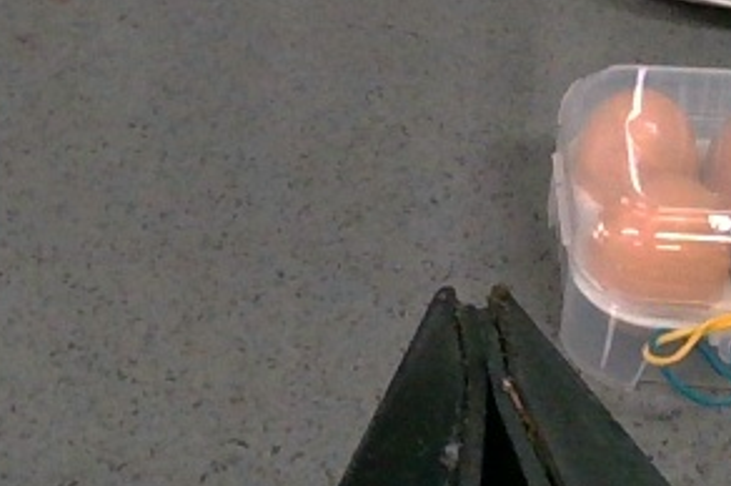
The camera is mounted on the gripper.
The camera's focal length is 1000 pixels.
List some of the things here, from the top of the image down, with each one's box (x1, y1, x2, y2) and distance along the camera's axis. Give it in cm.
brown egg: [571, 88, 698, 205], 32.3 cm
brown egg: [583, 175, 731, 303], 28.8 cm

